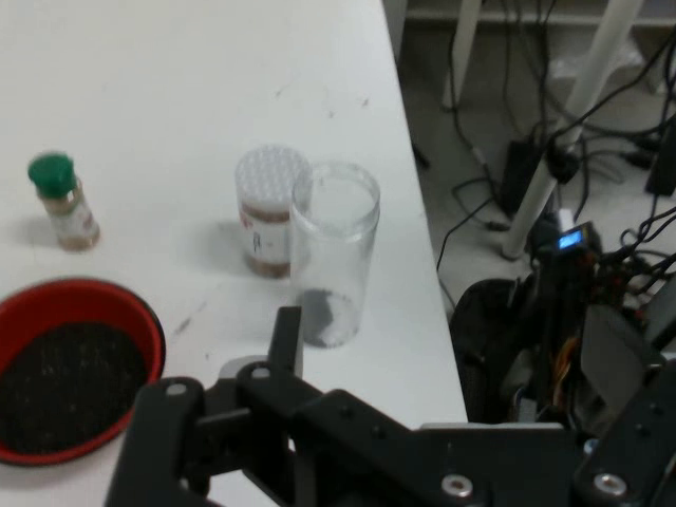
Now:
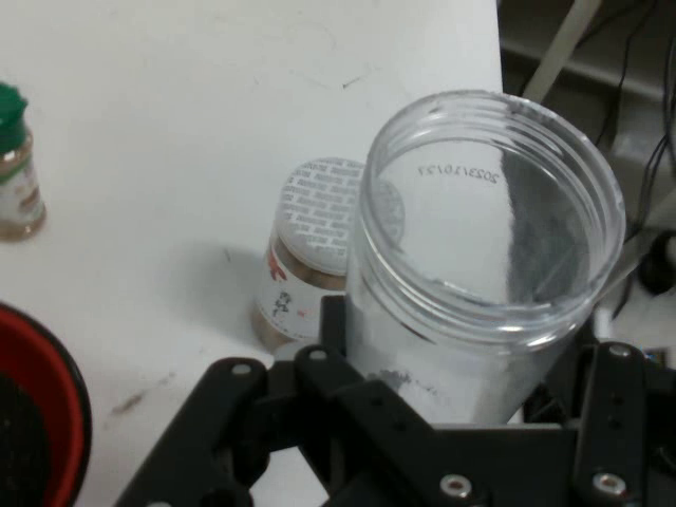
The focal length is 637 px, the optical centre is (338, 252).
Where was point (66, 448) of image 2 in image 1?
[151, 346]
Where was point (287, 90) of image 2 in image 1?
[236, 105]
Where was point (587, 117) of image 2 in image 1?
[520, 50]
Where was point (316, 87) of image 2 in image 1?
[256, 98]
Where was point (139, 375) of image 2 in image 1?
[184, 309]
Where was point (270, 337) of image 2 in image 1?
[259, 267]
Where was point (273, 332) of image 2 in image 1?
[260, 263]
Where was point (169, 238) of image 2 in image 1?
[181, 224]
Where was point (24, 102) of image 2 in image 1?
[72, 160]
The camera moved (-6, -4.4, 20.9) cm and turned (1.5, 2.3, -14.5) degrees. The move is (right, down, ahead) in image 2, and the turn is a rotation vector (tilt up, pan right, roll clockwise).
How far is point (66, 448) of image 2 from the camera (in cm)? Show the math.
Match in image 1: (151, 346)
Lens distortion: small
Without the rotation = (151, 346) rotated by (-1.5, -2.3, 14.5) degrees = (102, 310)
Disparity in y = 310 - 448 = -138 px
Pixels from centre = 310 - 252 = 58 px
Depth = (focal length * move down - pixels from centre * move ahead) / disparity = (637 * (-4.4) - 58 * 20.9) / (-138) = (-2802.8 - 1212.2) / (-138) = -4015 / (-138) = 29.1 cm
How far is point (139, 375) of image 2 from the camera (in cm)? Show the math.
Match in image 1: (184, 309)
Lens distortion: small
Without the rotation = (184, 309) rotated by (-1.5, -2.3, 14.5) degrees = (145, 282)
Disparity in y = 282 - 375 = -93 px
Pixels from centre = 282 - 252 = 30 px
Depth = (focal length * move down - pixels from centre * move ahead) / disparity = (637 * (-4.4) - 30 * 20.9) / (-93) = (-2802.8 - 627) / (-93) = -3429.8 / (-93) = 36.9 cm
